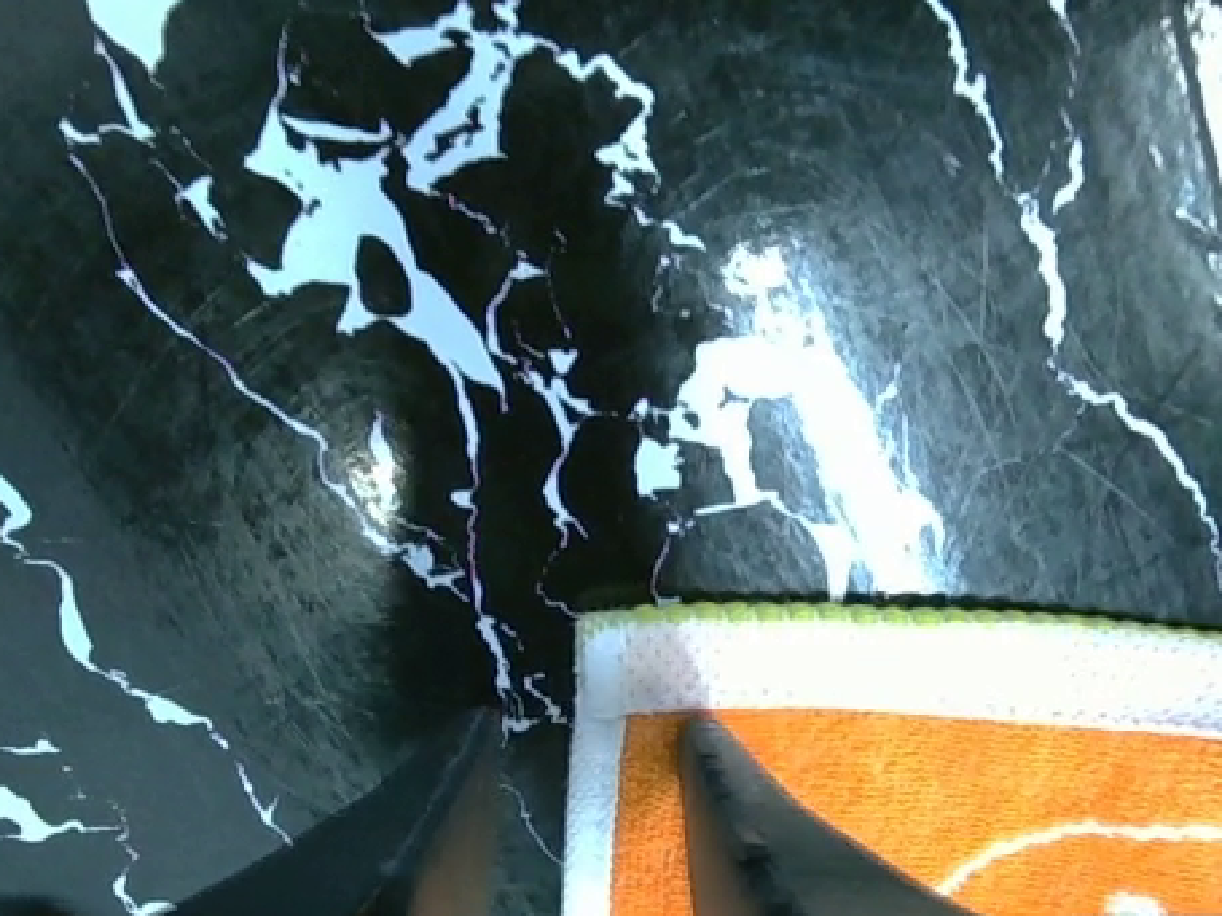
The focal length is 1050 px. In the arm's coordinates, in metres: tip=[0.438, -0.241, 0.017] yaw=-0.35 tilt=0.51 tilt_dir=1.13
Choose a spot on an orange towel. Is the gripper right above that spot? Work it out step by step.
Orange towel: pixel (1062, 774)
Going straight down, the gripper lands at: (588, 740)
Error right in the picture ≈ 0.070 m
Error up in the picture ≈ -0.004 m
Picture right, in the arm's axes = (cos(yaw), sin(yaw)) = (cos(-0.35), sin(-0.35)) = (0.939, -0.343)
Picture up, in the arm's axes = (-sin(yaw), cos(yaw)) = (0.343, 0.939)
Move = error right × picture right + error up × picture up = 0.070 × (0.939, -0.343) + (-0.004) × (0.343, 0.939) = (0.064, -0.028) m
Goal = tip + move = (0.438, -0.241) + (0.064, -0.028) = (0.502, -0.269) m
Distance to move = √(0.064² + (-0.028)²) = 0.070 m
Lined up (within 0.02 m)? 0.070 ≥ 0.02, so no
